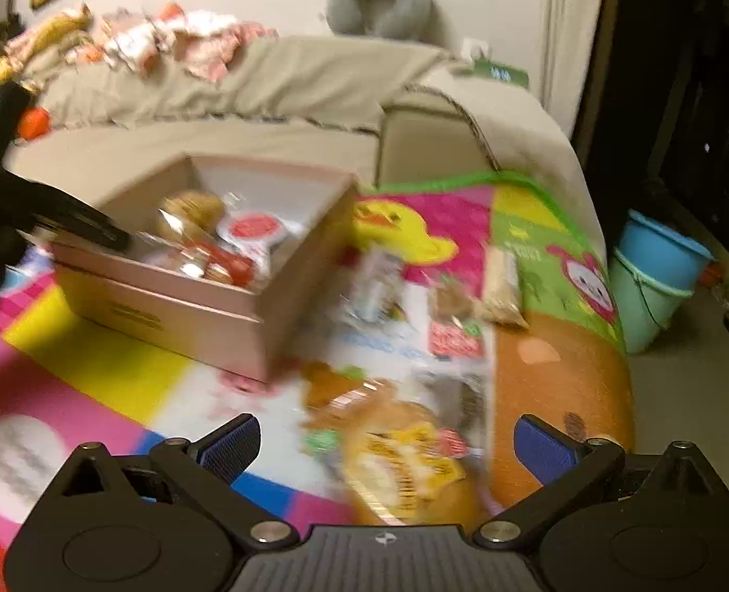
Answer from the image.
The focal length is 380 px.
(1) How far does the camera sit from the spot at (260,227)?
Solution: It's about 13.5 in away.
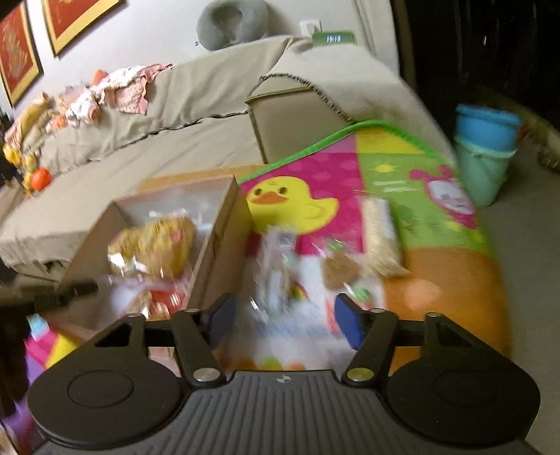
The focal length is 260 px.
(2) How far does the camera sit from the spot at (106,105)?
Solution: It's about 36.3 in away.
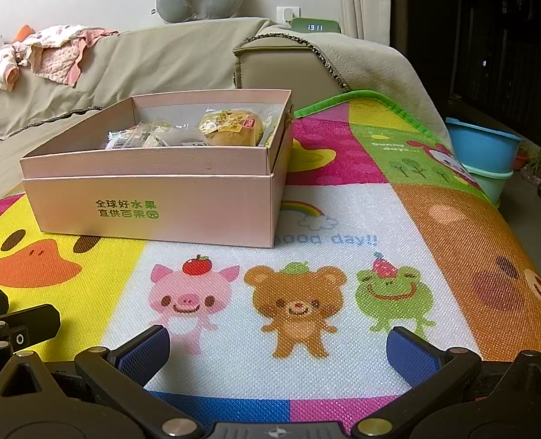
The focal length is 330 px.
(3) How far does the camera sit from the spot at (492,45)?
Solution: It's about 89.2 in away.
